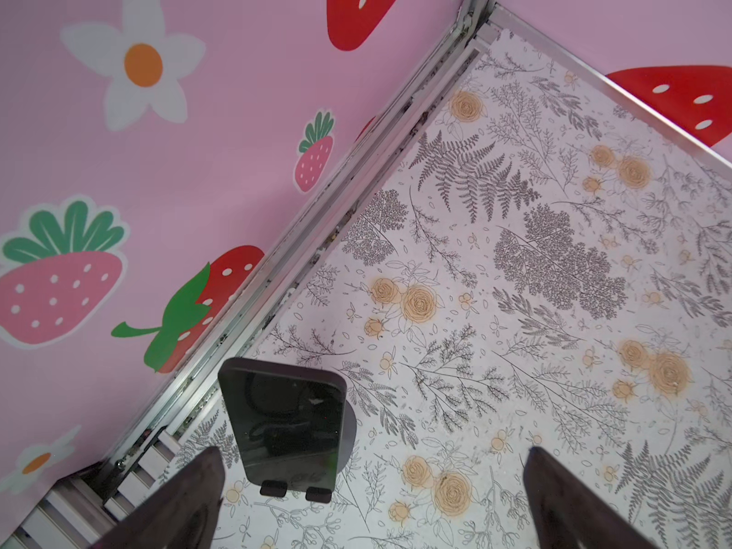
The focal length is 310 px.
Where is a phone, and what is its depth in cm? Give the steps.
Pixel: (283, 403)
Edge pixels: (230, 423), (341, 437)
Span in pixels = sqrt((341 - 230)**2 + (437 - 423)**2) = 112 px
Real span ~ 7.2 cm
Distance = focal length * real span / span in pixels = 310 * 7.2 / 112 = 19.9 cm
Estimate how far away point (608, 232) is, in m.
0.360
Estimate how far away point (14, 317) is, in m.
0.173
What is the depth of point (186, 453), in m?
0.313
